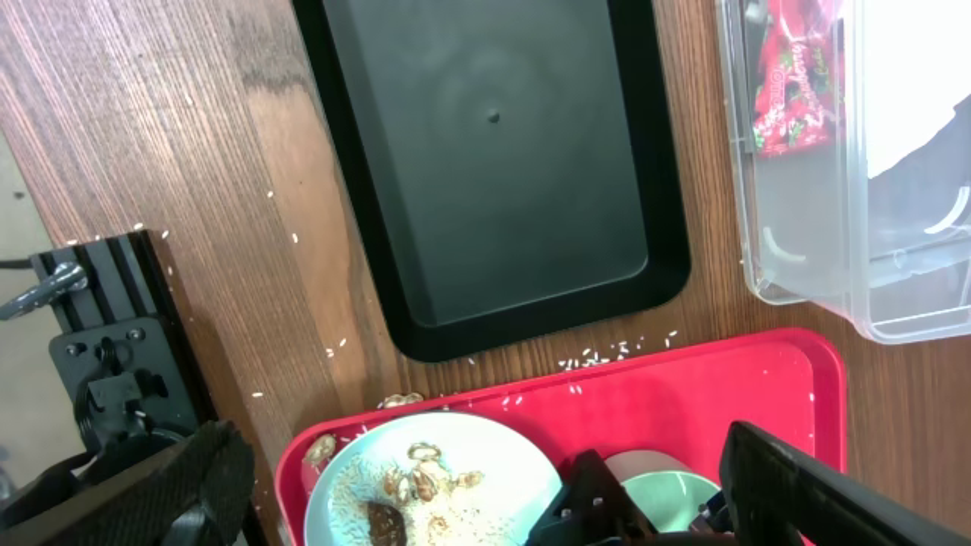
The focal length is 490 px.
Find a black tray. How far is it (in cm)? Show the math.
Location: (486, 169)
Edge pixels: (347, 186), (666, 104)
Span in pixels = √((666 - 347)² + (186 - 104)²) = 329 px
True span ≈ 20.8 cm
Depth = focal length × true span / span in pixels = 490 × 20.8 / 329 = 31.0 cm
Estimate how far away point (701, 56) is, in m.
0.315
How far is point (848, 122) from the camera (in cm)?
22.6
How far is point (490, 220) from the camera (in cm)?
32.4
